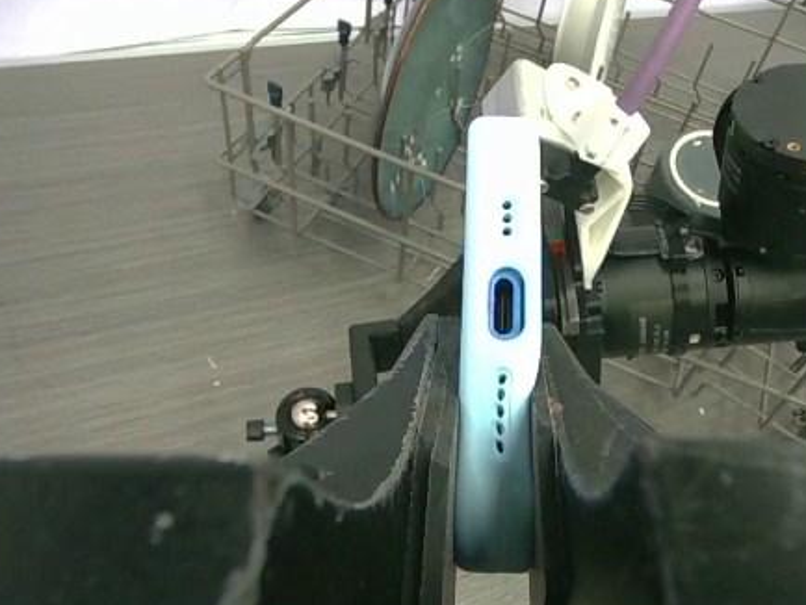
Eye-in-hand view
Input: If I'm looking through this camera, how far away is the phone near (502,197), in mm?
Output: approx. 116 millimetres
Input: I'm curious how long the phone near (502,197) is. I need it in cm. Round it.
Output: approx. 7 centimetres
